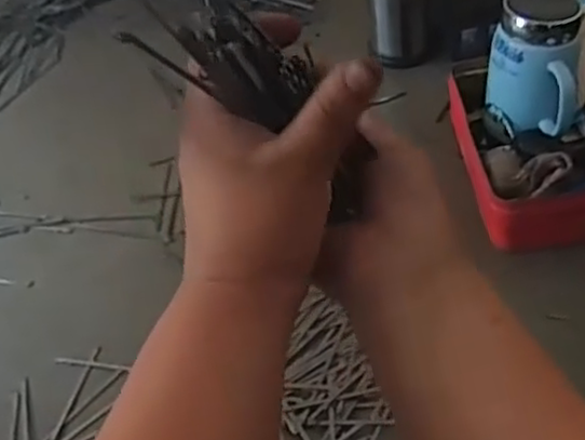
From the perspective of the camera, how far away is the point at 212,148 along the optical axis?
0.312 m

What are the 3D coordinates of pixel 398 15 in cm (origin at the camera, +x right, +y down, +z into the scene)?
(12.4, -22.9, 85.1)

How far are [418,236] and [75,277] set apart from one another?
1.545ft

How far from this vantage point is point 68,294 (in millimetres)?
709

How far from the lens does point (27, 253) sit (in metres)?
0.755

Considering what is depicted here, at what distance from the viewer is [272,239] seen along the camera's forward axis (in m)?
0.308

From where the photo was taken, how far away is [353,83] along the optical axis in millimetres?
295

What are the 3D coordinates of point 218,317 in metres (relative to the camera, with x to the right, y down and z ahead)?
(-0.028, 0.039, 0.292)

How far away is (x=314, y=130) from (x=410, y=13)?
1.986 feet

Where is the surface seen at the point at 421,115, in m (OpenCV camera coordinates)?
(0.149, -0.118, 0.838)

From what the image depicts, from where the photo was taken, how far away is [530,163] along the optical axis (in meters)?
0.656

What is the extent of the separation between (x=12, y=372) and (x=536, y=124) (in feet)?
1.742

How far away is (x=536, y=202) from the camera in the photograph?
2.060ft

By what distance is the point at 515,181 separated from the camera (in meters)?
0.662

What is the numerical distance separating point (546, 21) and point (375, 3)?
246 millimetres

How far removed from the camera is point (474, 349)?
0.966 feet
